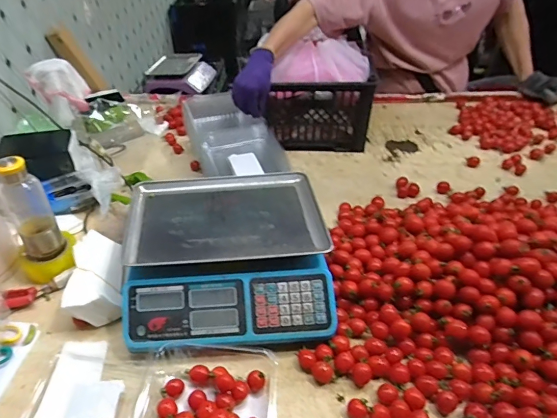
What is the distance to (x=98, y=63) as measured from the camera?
5.523 feet

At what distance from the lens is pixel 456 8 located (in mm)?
1326

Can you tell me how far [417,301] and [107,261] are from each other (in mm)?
538

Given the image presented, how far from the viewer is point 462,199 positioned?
2.998 feet

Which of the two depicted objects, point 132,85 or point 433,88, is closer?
point 433,88

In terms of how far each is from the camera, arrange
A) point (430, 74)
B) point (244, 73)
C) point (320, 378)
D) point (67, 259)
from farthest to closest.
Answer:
1. point (430, 74)
2. point (244, 73)
3. point (67, 259)
4. point (320, 378)

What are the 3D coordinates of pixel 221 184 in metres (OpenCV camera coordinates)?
(-0.115, -0.044, 0.785)

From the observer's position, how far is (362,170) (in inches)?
43.16

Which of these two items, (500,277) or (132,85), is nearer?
(500,277)

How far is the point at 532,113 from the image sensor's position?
131.6cm

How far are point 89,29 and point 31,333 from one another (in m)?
1.386

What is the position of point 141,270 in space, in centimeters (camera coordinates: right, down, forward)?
(-22.0, 10.0, 60.7)

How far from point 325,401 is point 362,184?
601mm

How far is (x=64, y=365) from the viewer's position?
0.563 meters

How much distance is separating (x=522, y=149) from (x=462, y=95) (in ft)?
1.190

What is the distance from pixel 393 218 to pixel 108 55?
1535 millimetres

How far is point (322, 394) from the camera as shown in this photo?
0.562 meters

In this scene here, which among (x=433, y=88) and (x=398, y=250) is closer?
(x=398, y=250)

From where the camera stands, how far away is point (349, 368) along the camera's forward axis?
57.8 cm

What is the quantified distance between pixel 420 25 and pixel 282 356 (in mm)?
1060

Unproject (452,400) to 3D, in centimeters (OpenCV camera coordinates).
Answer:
(23.4, 26.4, 55.0)

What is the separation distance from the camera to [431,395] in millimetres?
562

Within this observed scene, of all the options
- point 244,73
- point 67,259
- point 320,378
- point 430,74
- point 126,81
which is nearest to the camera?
point 320,378
